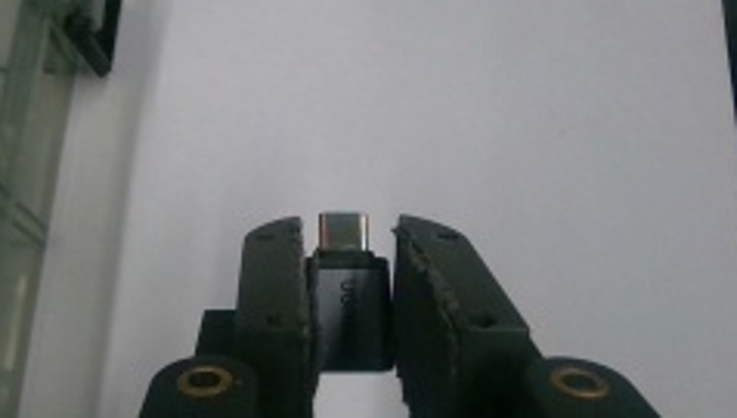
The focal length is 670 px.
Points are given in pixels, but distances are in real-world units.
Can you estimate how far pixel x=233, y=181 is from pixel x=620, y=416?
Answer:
12.7 cm.
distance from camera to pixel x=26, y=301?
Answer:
15.7 cm.
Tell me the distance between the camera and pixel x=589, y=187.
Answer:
18.9 cm.
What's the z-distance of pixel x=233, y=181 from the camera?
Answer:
17.5 cm.
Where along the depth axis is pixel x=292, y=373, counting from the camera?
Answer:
7.1 cm.
